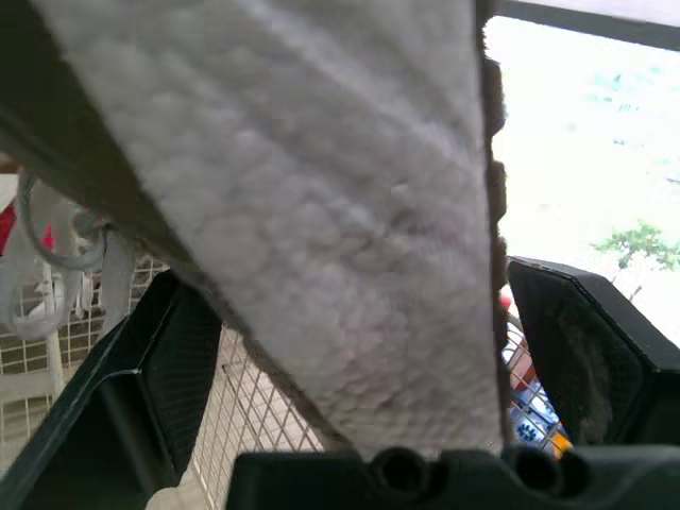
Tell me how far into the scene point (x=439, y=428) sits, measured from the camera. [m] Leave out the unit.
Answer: 0.083
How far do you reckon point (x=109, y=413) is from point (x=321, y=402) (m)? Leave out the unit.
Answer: 0.034
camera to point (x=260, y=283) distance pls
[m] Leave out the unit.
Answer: 0.069
